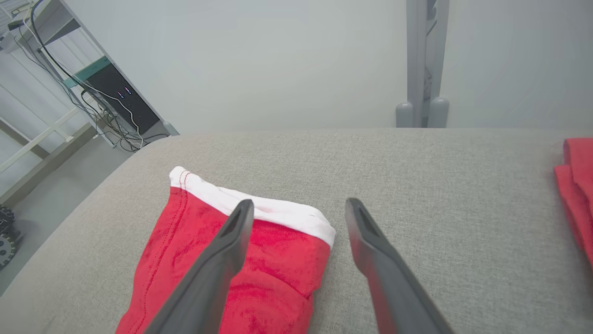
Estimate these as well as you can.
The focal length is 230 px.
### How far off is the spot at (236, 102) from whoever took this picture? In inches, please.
29.9

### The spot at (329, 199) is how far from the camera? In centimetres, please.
25.5

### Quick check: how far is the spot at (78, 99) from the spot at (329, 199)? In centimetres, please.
167.1

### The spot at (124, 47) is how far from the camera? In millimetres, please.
739

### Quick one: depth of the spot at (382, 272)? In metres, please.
0.069

